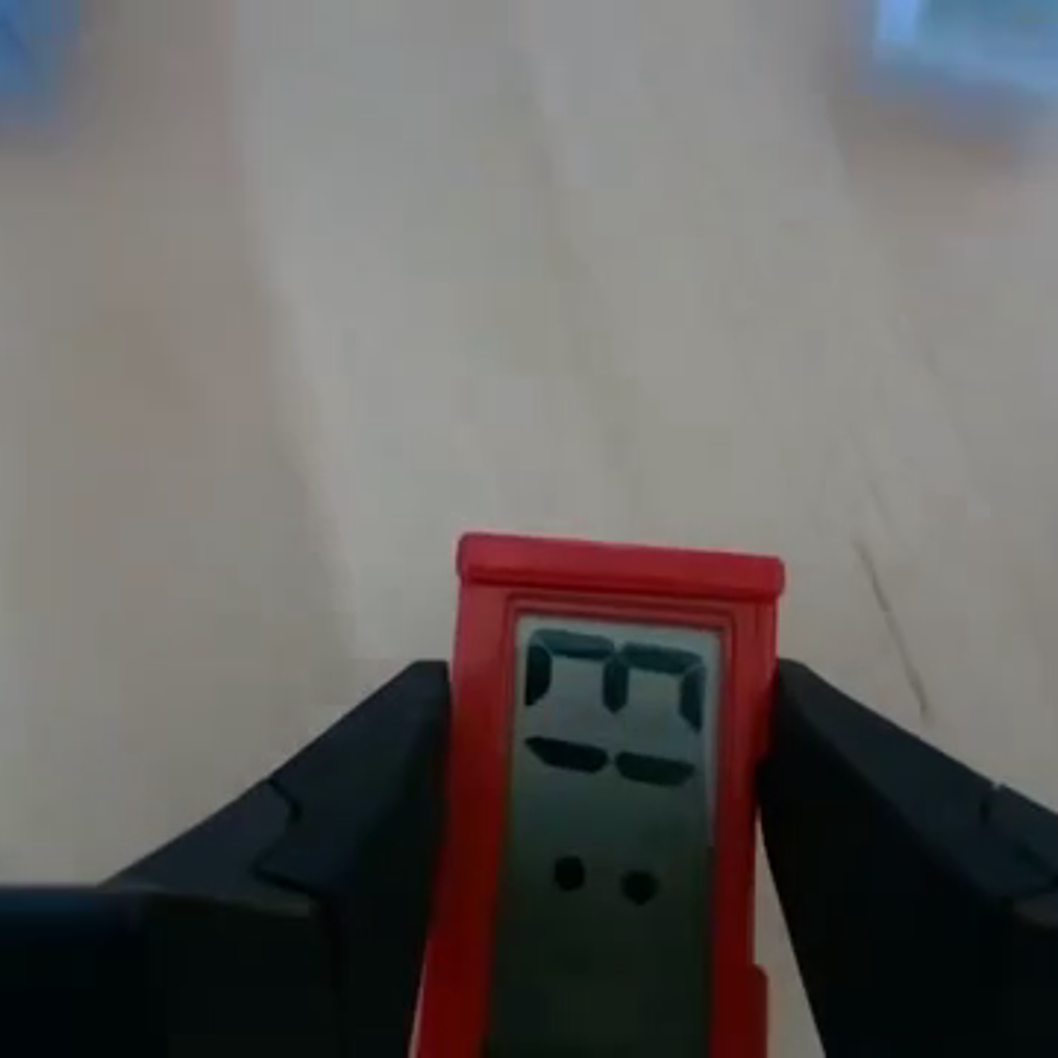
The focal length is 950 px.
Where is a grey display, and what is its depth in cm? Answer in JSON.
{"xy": [603, 900], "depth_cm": 9.3}
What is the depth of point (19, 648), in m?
0.142
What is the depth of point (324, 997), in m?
0.058
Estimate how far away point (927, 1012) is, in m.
0.066
